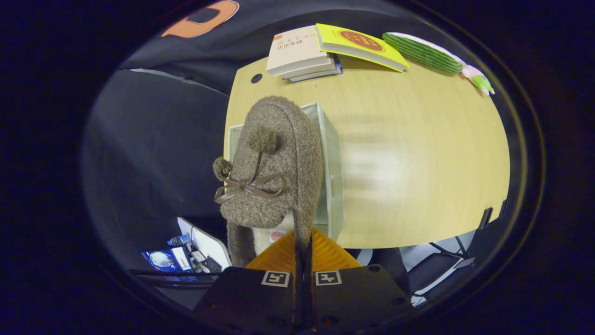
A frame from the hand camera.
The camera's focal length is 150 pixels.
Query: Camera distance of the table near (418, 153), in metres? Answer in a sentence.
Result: The range from the camera to the table near (418, 153) is 0.282 metres.
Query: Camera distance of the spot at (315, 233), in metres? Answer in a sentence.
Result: The range from the camera to the spot at (315, 233) is 0.129 metres.
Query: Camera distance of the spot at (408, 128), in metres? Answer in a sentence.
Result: The range from the camera to the spot at (408, 128) is 0.291 metres.
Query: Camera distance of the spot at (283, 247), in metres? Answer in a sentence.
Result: The range from the camera to the spot at (283, 247) is 0.105 metres.
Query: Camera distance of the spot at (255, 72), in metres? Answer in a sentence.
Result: The range from the camera to the spot at (255, 72) is 0.501 metres.
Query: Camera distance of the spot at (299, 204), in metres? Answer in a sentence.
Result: The range from the camera to the spot at (299, 204) is 0.115 metres.
